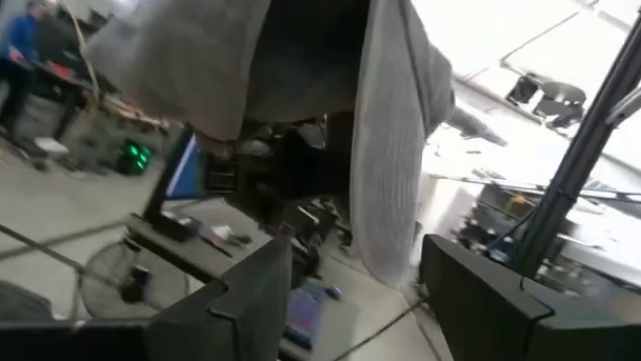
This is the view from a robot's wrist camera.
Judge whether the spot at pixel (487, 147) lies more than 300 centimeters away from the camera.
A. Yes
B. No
A.
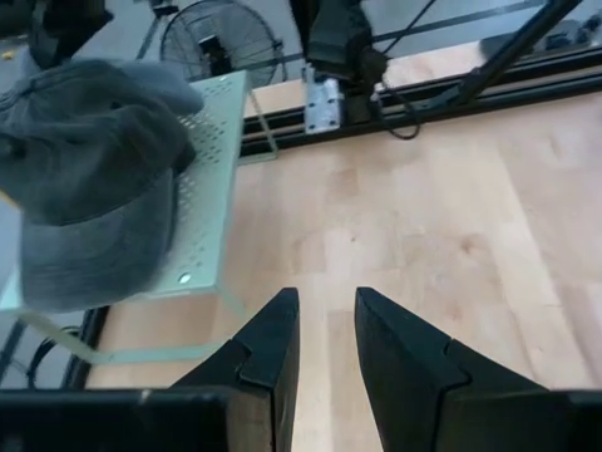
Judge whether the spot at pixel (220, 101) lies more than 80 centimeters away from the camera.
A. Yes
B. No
B.
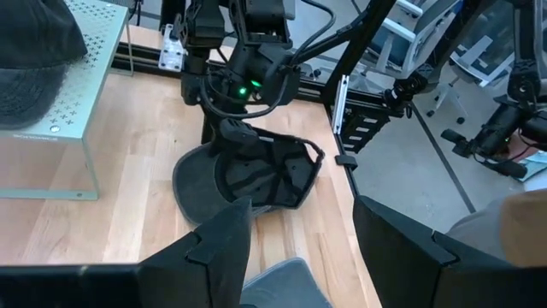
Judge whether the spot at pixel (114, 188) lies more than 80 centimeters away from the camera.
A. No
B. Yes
A.
